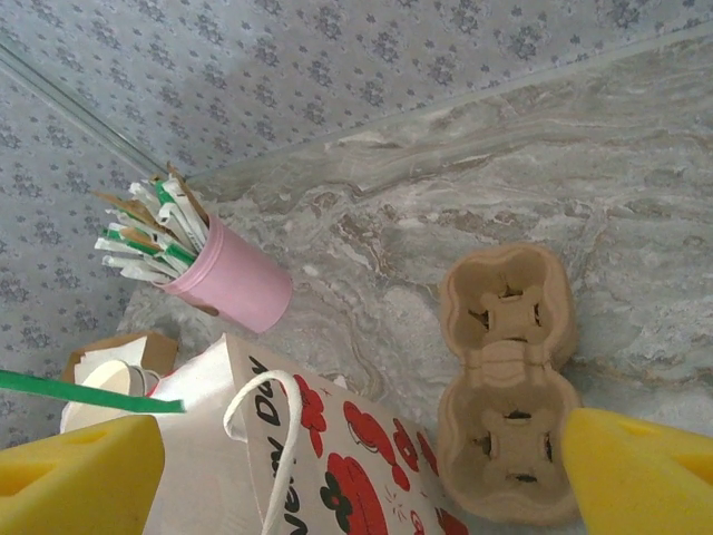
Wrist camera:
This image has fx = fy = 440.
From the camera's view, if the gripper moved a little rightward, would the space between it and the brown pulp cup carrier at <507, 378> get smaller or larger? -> Smaller.
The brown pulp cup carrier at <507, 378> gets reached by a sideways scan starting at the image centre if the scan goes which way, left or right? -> Right.
